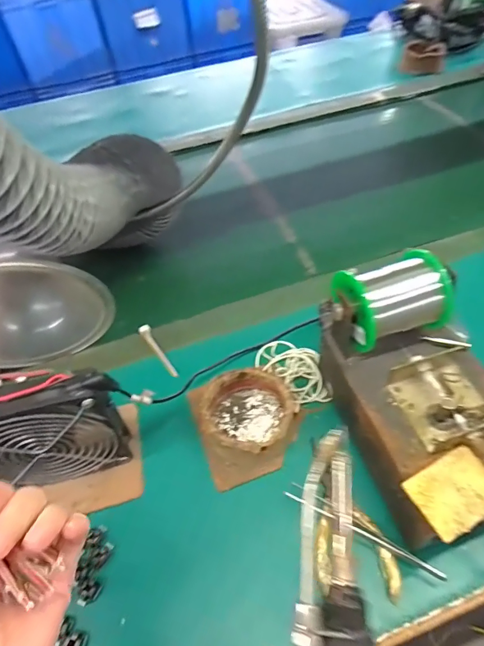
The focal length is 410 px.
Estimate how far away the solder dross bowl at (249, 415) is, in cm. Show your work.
Edge pixels: (199, 410), (298, 410)
True span ≈ 9.3 cm
Span in the image = 298 - 199 = 99 px
Distance from the camera = focal length × true span / span in the image = 410 × 9.3 / 99 = 38.5 cm
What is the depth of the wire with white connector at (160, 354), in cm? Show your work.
Edge pixels: (140, 326), (178, 376)
True span ≈ 7.1 cm
Span in the image = √((178 - 140)² + (376 - 326)²) = 63 px
Distance from the camera = focal length × true span / span in the image = 410 × 7.1 / 63 = 46.2 cm
